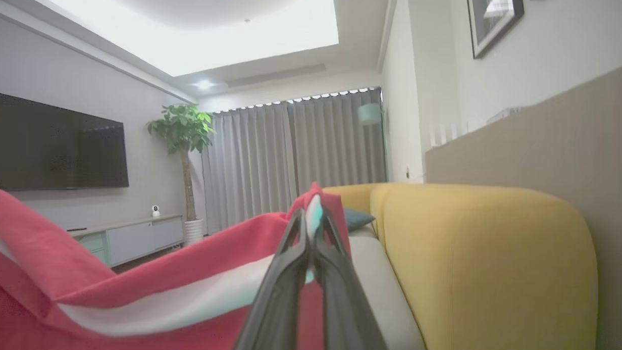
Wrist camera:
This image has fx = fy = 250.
(1) Please compute the straight-line distance between the point at x=549, y=260 and the point at x=335, y=126. I need it in m.
Solution: 3.59 m
(2) whats closer to the camera the point at x=183, y=8 or the point at x=563, y=213
Solution: The point at x=563, y=213
(3) From where this photo was taken, how far away is the point at x=335, y=126? I need it in m.
Solution: 3.93 m
(4) Which one is more distant from the lens: the point at x=264, y=123 or the point at x=549, y=260?
Solution: The point at x=264, y=123
(5) what is distance between the point at x=563, y=213 and the point at x=74, y=162
I need it in m.
Solution: 3.13 m
